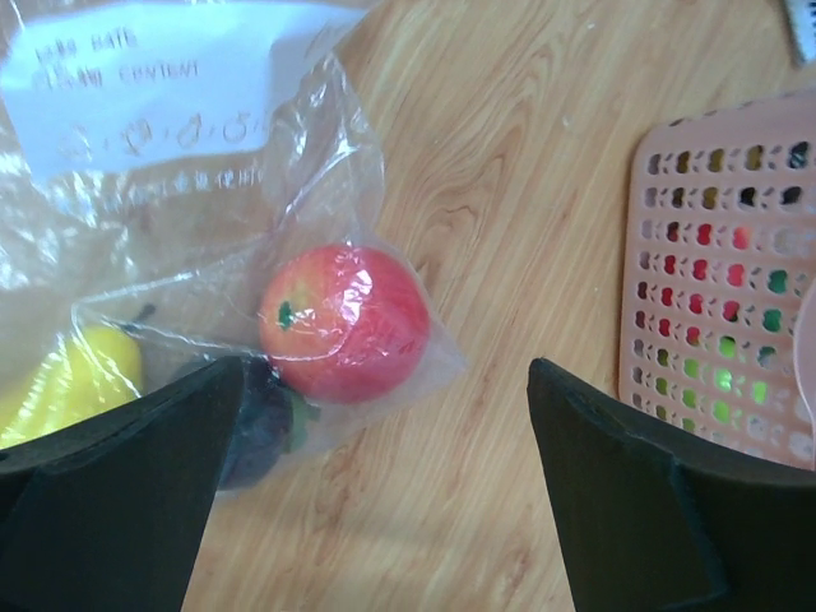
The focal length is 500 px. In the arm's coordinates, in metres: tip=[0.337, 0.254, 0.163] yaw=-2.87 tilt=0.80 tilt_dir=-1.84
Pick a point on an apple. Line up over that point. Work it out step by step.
Apple: at (344, 315)
Spot straight below the gripper: (306, 315)
Offset right in the picture ≈ 0.015 m
Offset up in the picture ≈ 0.000 m
Picture right, in the arm's axes = (cos(yaw), sin(yaw)) = (cos(-2.87), sin(-2.87)) = (-0.963, -0.268)
Picture up, in the arm's axes = (-sin(yaw), cos(yaw)) = (0.268, -0.963)
Move = offset right × picture right + offset up × picture up = 0.015 × (-0.963, -0.268) + 0.000 × (0.268, -0.963) = (-0.014, -0.004) m
Target = tip + move = (0.337, 0.254) + (-0.014, -0.004) = (0.323, 0.250) m
Length of the move = √((-0.014)² + (-0.004)²) = 0.015 m
Lined up before the move (within 0.02 m)? 0.015 < 0.02, so yes
